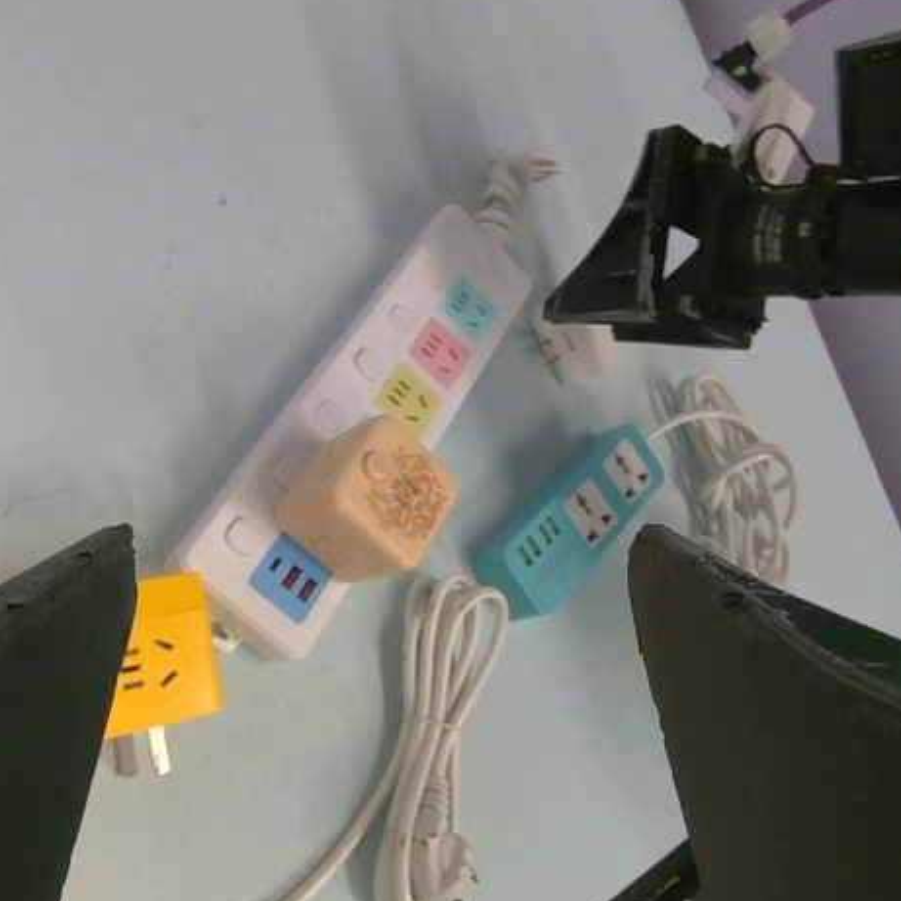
If you numbered the teal power strip at (536, 559) and the yellow cube adapter at (167, 694) from left to right, which would get number 1: the yellow cube adapter at (167, 694) or the teal power strip at (536, 559)?
a. the teal power strip b. the yellow cube adapter

b

Filling the blank in 'the yellow cube adapter at (167, 694) is to the ___ of the white power strip at (403, 364)', which word makes it true, left or right?
a. left b. right

a

If the image were flipped top-to-bottom, would the teal power strip at (536, 559) lie to the left or right of the tan plug at (374, 491)?
a. right b. left

a

Which direction should the teal power strip at (536, 559) be pushed, toward the camera or away from the camera, so it ends up the same distance from the lens as the yellow cube adapter at (167, 694)?
a. toward the camera b. away from the camera

a

